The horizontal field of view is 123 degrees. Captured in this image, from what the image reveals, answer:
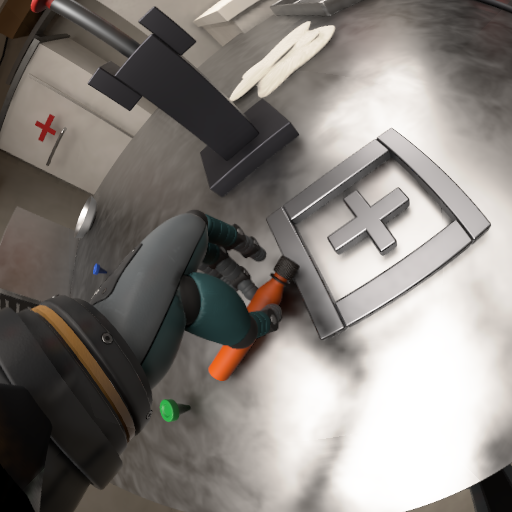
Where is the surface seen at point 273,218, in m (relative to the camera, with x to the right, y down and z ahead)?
(0.017, -0.037, 0.230)

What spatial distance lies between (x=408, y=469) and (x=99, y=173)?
2.362 m

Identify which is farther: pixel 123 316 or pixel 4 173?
pixel 4 173

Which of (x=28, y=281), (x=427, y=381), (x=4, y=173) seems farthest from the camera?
(x=4, y=173)

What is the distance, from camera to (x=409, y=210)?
165mm

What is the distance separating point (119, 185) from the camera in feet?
2.238

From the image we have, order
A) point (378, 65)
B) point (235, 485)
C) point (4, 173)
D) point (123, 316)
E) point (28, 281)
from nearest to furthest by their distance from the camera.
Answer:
1. point (123, 316)
2. point (235, 485)
3. point (378, 65)
4. point (28, 281)
5. point (4, 173)

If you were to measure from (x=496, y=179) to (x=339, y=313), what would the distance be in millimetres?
181

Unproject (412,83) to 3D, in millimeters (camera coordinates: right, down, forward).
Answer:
(185, -204, 186)

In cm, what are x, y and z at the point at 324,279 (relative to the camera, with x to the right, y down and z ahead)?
(5.7, 1.9, 19.1)

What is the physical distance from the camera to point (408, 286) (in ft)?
0.461

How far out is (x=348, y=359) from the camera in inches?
6.30

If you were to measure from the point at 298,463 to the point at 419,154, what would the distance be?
283 millimetres

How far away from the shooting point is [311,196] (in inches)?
8.34

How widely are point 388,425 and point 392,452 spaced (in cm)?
2.4

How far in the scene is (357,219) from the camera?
179 mm

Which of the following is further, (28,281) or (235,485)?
(28,281)

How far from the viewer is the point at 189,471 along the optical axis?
201mm

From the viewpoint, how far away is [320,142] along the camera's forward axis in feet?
0.789

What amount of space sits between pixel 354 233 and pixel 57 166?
7.621 ft

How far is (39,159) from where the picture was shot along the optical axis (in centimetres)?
131.0

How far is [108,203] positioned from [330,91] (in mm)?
756

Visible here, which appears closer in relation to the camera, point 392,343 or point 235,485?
point 392,343
